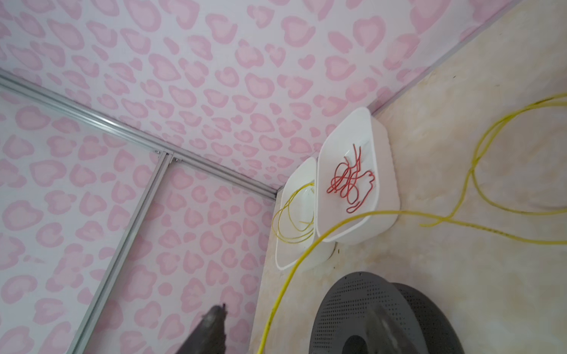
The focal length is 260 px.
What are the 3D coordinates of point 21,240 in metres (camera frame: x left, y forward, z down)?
(0.633, 0.646, 0.143)

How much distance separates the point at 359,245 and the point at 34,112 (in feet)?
3.049

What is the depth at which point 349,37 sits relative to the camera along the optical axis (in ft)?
1.557

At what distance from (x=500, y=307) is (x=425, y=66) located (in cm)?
40.9

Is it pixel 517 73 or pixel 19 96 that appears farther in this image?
pixel 19 96

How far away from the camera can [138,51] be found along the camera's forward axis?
59.9 cm

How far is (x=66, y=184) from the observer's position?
0.726m

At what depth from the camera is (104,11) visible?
1.769 feet

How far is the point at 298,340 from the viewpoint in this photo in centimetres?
52.4

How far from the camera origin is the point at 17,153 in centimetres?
70.0

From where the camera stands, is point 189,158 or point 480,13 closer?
point 480,13

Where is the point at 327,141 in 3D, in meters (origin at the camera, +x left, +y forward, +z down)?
(-0.103, 0.586, -0.077)

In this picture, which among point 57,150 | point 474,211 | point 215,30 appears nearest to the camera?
point 474,211

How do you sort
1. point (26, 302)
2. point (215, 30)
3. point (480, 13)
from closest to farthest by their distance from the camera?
point (480, 13)
point (215, 30)
point (26, 302)

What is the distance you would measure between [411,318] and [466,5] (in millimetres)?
450

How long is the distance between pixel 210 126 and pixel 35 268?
527mm

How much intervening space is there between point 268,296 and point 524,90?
2.201 feet

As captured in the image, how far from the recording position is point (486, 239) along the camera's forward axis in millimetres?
284

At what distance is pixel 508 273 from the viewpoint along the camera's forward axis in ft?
0.840

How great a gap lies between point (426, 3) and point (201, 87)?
50.6 cm

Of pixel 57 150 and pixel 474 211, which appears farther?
pixel 57 150

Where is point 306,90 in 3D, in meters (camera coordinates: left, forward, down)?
(-0.056, 0.595, -0.189)

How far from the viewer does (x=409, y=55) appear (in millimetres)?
479
